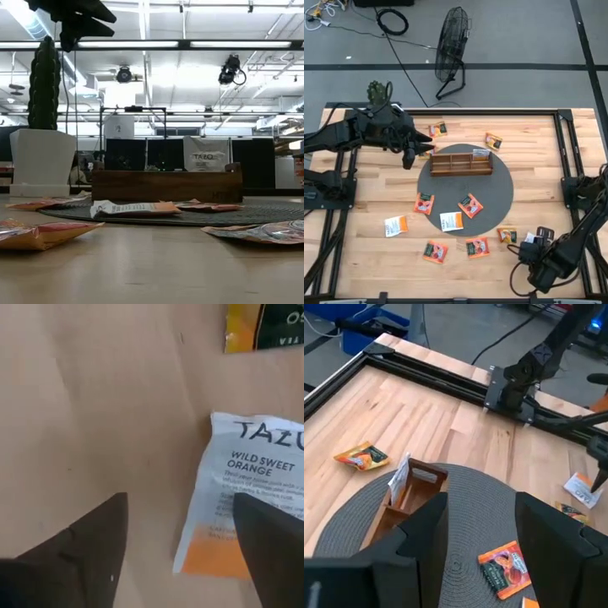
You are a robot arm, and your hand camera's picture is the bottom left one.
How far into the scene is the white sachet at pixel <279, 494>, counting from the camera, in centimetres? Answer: Approximately 11.4 centimetres.
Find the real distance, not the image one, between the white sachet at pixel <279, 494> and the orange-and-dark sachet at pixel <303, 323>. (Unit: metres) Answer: Approximately 0.067 metres.
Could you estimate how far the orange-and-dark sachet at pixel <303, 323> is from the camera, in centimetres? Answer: Approximately 10.0 centimetres.
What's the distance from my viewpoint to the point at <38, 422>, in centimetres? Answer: Approximately 11.1 centimetres.
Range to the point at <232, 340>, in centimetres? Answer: Approximately 10.4 centimetres.
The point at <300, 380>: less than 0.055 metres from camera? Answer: No.
